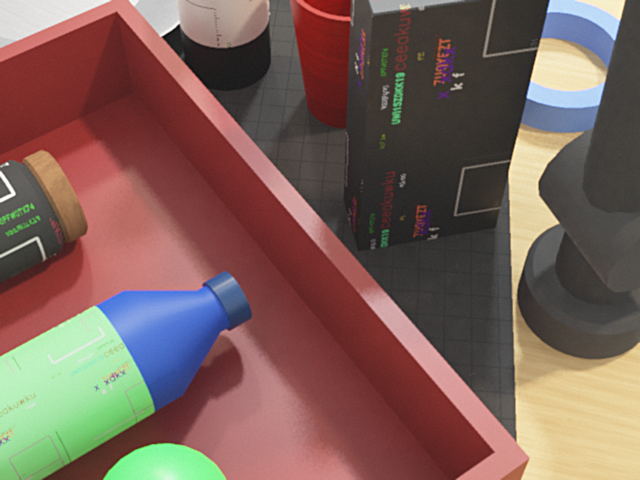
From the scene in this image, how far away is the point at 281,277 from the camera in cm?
60.4

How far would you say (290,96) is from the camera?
69.5 centimetres

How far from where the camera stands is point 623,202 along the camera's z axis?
485 millimetres

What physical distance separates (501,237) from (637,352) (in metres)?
0.11

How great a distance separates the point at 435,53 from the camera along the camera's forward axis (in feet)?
1.63

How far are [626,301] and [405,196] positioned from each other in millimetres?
135

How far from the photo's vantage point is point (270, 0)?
752 millimetres

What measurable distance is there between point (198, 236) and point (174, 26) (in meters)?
0.17

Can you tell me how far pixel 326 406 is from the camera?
55.5 centimetres

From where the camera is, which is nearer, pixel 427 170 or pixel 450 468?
pixel 450 468

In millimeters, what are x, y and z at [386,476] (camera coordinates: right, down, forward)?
(35, 123, 531)

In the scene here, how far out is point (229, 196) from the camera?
619 mm

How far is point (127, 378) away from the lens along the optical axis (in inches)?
19.83

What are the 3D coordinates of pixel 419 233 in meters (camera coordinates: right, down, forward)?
(0.060, -0.004, 0.616)

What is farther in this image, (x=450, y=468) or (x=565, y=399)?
(x=565, y=399)

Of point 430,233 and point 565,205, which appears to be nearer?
point 565,205

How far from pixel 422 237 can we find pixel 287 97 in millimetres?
147
